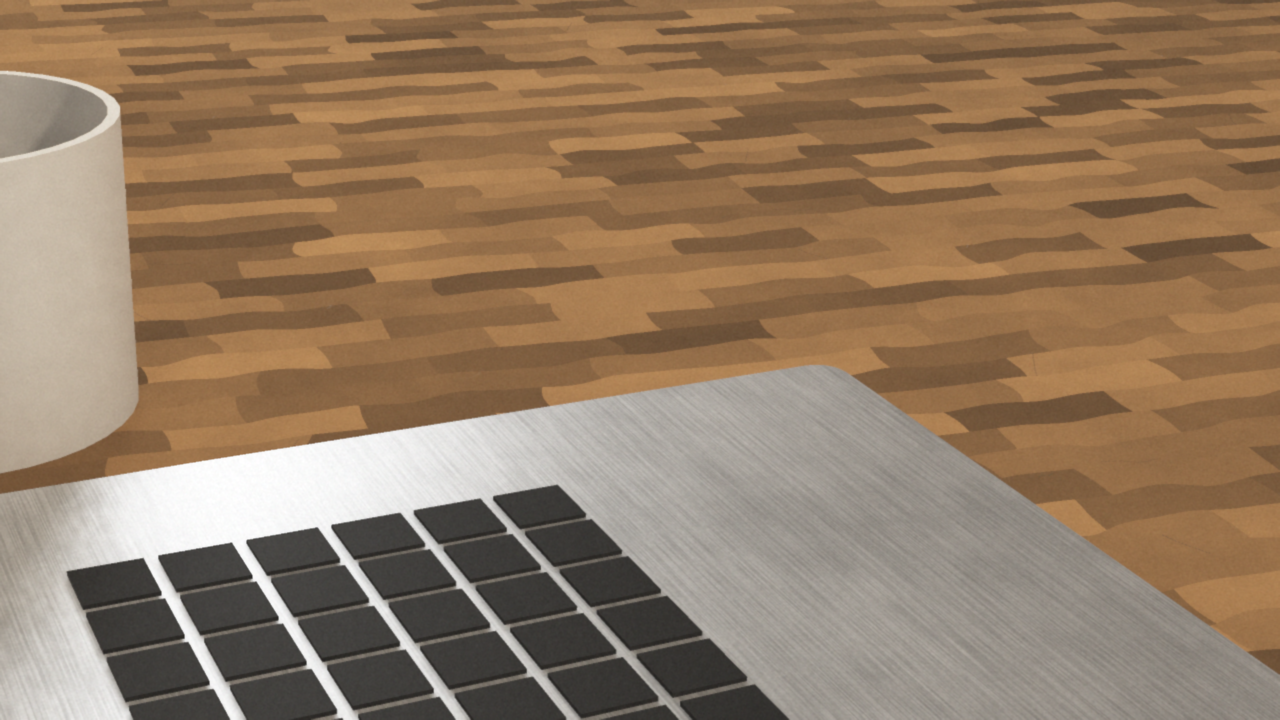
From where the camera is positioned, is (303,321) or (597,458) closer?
(597,458)

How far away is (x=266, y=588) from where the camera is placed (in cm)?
43.1

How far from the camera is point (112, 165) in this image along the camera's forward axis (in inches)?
20.18

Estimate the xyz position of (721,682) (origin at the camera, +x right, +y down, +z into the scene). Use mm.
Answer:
(16, 62, 400)

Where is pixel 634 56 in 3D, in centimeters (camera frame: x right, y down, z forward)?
(-0.2, -13.2, 90.8)

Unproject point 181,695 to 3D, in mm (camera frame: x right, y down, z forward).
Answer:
(-86, 63, 390)

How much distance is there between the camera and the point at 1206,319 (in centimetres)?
62.8

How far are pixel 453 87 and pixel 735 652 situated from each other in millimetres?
479

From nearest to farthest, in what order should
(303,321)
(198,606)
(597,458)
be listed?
(198,606) < (597,458) < (303,321)

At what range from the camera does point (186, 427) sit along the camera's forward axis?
0.533m

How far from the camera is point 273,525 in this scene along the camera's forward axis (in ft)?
1.501

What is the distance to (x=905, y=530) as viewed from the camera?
0.464 meters

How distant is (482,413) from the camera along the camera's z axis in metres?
0.547

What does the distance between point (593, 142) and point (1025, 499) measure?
340 mm

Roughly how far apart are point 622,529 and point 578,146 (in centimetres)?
33.8

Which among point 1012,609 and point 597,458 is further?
point 597,458

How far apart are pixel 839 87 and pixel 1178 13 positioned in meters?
0.242

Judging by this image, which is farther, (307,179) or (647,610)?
(307,179)

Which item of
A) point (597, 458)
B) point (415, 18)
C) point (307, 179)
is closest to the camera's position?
point (597, 458)

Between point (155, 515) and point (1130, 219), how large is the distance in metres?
0.384

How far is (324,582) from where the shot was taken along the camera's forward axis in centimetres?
43.2

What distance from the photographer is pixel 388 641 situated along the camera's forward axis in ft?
1.346

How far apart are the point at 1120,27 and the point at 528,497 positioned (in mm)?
605
